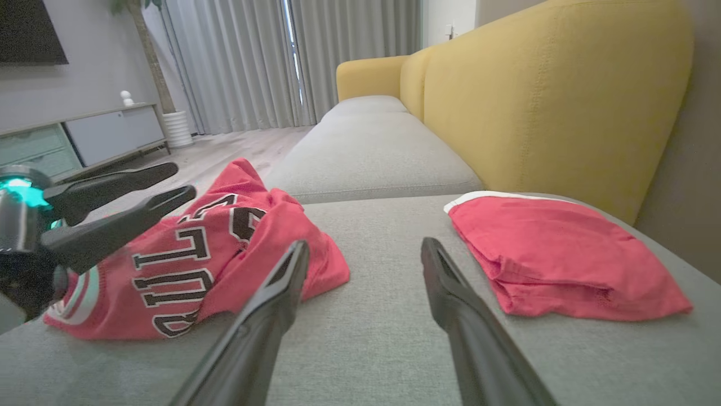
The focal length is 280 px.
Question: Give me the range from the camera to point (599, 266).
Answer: I'd say 23.1 centimetres.

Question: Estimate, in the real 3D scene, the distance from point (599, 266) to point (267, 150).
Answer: It's about 263.6 centimetres.

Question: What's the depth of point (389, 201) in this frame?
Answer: Around 46.2 centimetres.

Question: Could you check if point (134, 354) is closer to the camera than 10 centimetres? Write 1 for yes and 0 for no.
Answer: 0

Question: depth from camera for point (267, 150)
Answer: Roughly 253.7 centimetres from the viewpoint.

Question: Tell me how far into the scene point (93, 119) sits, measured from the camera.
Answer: I'd say 194.5 centimetres.

